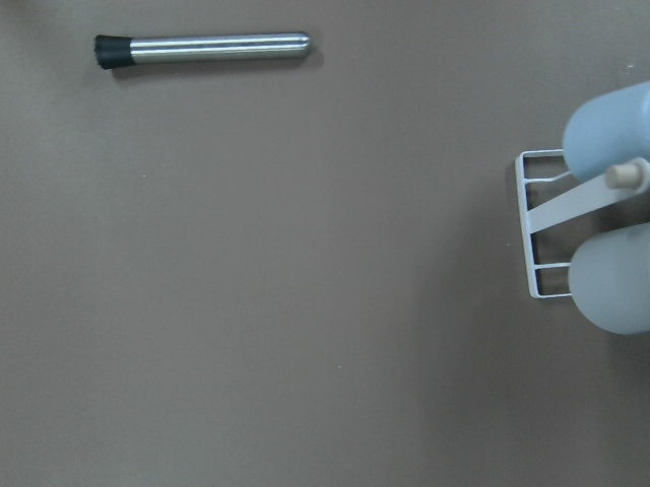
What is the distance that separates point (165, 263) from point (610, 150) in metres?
0.368

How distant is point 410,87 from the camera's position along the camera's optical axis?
17.79 inches

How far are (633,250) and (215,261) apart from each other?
32.6 cm

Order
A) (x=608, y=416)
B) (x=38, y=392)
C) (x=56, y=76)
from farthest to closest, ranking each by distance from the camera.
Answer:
1. (x=56, y=76)
2. (x=38, y=392)
3. (x=608, y=416)

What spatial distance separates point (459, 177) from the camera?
1.434ft

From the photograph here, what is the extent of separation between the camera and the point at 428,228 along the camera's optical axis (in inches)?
17.01

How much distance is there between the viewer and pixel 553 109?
44.1 cm

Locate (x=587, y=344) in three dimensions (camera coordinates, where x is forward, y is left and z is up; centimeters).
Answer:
(41.0, -22.8, -8.5)

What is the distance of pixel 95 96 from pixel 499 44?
0.397m

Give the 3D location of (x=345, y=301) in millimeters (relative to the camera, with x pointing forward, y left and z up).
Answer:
(427, -18, -50)

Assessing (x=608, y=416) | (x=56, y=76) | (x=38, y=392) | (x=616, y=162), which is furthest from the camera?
(x=56, y=76)

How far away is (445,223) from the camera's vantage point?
1.417ft

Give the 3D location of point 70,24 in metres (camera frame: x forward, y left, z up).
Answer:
(0.481, 0.261, 0.227)

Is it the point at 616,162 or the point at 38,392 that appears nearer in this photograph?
the point at 616,162

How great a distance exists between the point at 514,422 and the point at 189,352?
29.1 centimetres

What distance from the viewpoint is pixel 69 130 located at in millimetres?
465

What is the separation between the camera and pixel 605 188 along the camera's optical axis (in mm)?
287

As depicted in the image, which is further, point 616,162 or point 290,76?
point 290,76

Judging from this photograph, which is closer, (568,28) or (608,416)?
(608,416)

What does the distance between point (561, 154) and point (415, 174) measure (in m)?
0.132

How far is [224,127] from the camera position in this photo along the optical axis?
456mm

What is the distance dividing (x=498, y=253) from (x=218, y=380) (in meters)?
0.276

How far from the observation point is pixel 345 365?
419mm
